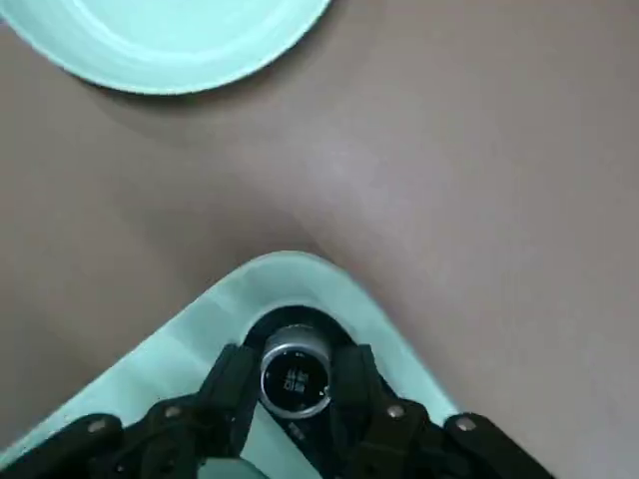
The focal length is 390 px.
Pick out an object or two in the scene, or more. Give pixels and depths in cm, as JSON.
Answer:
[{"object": "control knob", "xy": [297, 372], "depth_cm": 15.3}]

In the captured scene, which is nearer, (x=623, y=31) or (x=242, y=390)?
(x=242, y=390)

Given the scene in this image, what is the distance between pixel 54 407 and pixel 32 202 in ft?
0.41

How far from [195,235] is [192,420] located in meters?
0.14

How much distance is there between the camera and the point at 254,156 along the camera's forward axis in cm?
22.2

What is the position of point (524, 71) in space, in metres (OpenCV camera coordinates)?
(0.114, -0.098, 0.217)

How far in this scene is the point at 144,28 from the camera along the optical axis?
21.1 cm

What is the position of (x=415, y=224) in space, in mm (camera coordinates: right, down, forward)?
(54, -11, 224)

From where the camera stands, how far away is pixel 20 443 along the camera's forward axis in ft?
0.58

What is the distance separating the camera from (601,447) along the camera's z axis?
0.23 m

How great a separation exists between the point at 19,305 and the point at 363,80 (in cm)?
24.2

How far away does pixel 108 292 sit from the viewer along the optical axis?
0.747 ft

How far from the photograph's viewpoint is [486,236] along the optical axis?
0.22 metres

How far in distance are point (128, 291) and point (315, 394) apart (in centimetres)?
13.8

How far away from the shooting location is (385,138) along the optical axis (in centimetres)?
22.0

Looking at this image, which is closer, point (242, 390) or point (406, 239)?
point (242, 390)

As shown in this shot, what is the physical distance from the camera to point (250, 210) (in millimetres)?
224
